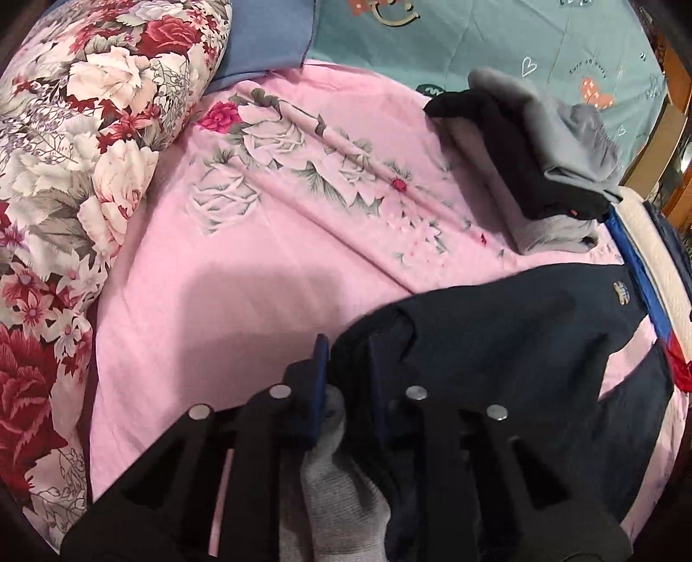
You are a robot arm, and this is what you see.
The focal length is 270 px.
Is the pink floral bedsheet near x=242, y=259 more distant from the camera than 3.7 in? (yes/no)
yes

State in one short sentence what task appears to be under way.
Clothes are being folded and stacked on a bed.

Is pixel x=371, y=53 farther from the camera than pixel x=312, y=502, or is it the other way around?
pixel x=371, y=53

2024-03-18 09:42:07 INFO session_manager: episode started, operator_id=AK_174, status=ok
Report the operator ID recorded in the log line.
AK_174

What depth does the camera see pixel x=154, y=376 at? No need to be exact.
4 in

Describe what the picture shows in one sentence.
A two-jawed black gripper is over a dark garment and some grey fabric on a pink floral sheet, with a stack of folded grey and black clothes, a floral-patterned bundle and a teal printed fabric around it.

Kindly provide the distance between pixel x=464, y=97 and the pink floral bedsheet near x=242, y=259. No need to be exact.
11 in

